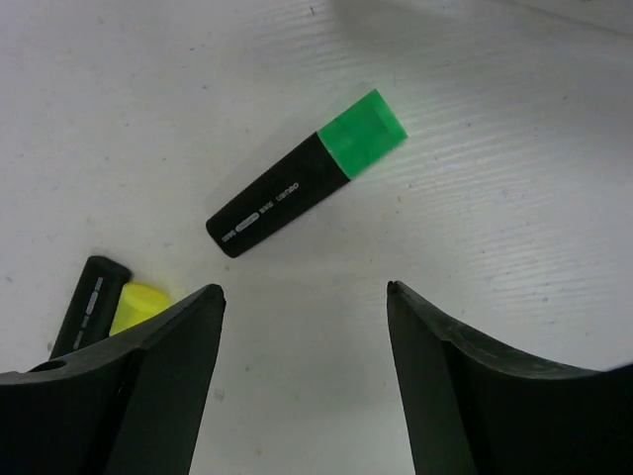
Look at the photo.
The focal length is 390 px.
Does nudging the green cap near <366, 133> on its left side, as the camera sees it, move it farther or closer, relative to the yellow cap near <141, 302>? farther
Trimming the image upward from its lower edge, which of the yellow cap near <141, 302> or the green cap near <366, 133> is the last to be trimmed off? the green cap
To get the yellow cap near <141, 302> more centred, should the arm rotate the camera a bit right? no
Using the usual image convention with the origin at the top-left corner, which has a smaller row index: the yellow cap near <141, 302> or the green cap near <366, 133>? the green cap
